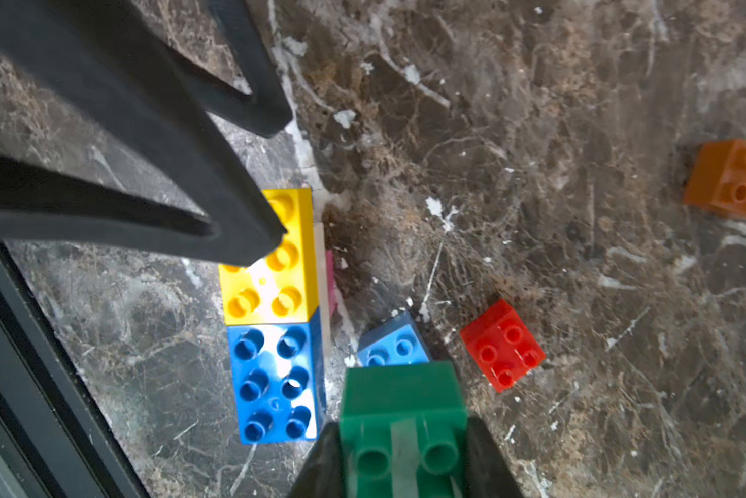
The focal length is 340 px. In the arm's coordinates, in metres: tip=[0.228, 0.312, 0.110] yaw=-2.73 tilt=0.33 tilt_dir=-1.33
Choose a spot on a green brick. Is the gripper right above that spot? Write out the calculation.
Green brick: at (403, 414)
Where the gripper would land: (406, 440)
Offset right in the image ≈ -0.002 m
Offset up in the image ≈ 0.014 m
Image right, in the arm's axes = (cos(yaw), sin(yaw)) = (cos(-2.73), sin(-2.73)) = (-0.916, -0.400)
Image up, in the arm's axes = (-sin(yaw), cos(yaw)) = (0.400, -0.916)
Move = offset right × image right + offset up × image up = -0.002 × (-0.916, -0.400) + 0.014 × (0.400, -0.916) = (0.007, -0.012) m
Goal = tip + move = (0.228, 0.312) + (0.007, -0.012) = (0.235, 0.300) m
Distance to move = √(0.007² + (-0.012)²) = 0.014 m
Lined up (within 0.02 m)? 0.014 < 0.02, so yes
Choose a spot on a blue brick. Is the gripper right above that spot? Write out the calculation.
Blue brick: at (274, 353)
Where the gripper would land: (406, 440)
Offset right in the image ≈ -0.049 m
Offset up in the image ≈ 0.006 m
Image right, in the arm's axes = (cos(yaw), sin(yaw)) = (cos(-2.73), sin(-2.73)) = (-0.916, -0.400)
Image up, in the arm's axes = (-sin(yaw), cos(yaw)) = (0.400, -0.916)
Move = offset right × image right + offset up × image up = -0.049 × (-0.916, -0.400) + 0.006 × (0.400, -0.916) = (0.047, 0.014) m
Goal = tip + move = (0.228, 0.312) + (0.047, 0.014) = (0.275, 0.326) m
Distance to move = √(0.047² + 0.014²) = 0.049 m
Lined up (within 0.02 m)? 0.049 ≥ 0.02, so no
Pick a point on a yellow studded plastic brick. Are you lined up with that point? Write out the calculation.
Yellow studded plastic brick: at (271, 289)
Where the gripper would land: (406, 440)
Offset right in the image ≈ -0.049 m
Offset up in the image ≈ 0.030 m
Image right, in the arm's axes = (cos(yaw), sin(yaw)) = (cos(-2.73), sin(-2.73)) = (-0.916, -0.400)
Image up, in the arm's axes = (-sin(yaw), cos(yaw)) = (0.400, -0.916)
Move = offset right × image right + offset up × image up = -0.049 × (-0.916, -0.400) + 0.030 × (0.400, -0.916) = (0.057, -0.008) m
Goal = tip + move = (0.228, 0.312) + (0.057, -0.008) = (0.285, 0.304) m
Distance to move = √(0.057² + (-0.008)²) = 0.058 m
Lined up (within 0.02 m)? 0.058 ≥ 0.02, so no
